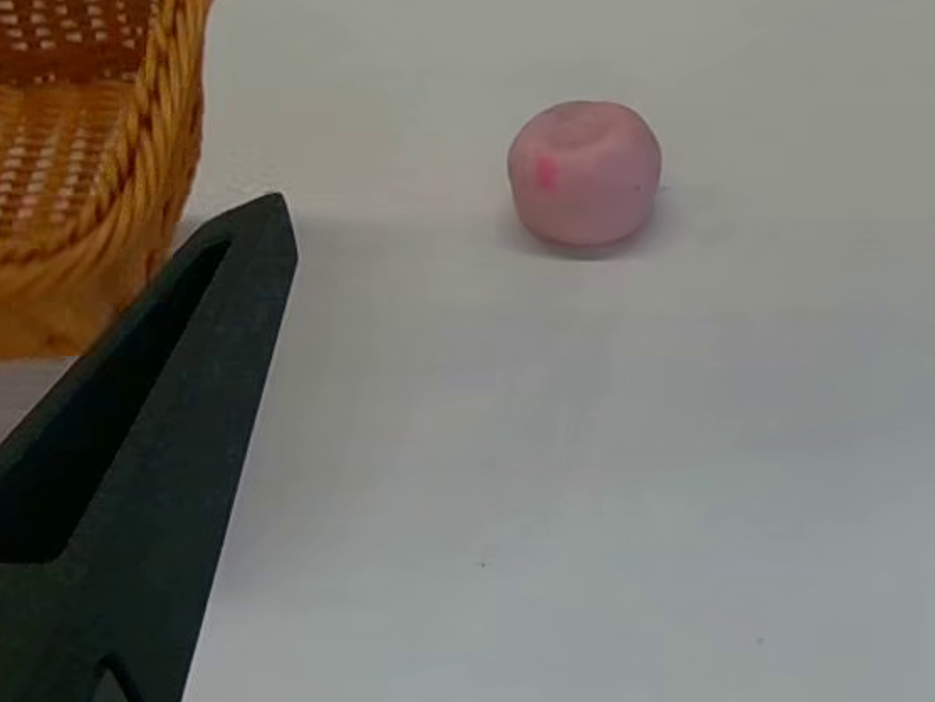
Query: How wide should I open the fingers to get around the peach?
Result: Approximately 58 mm.
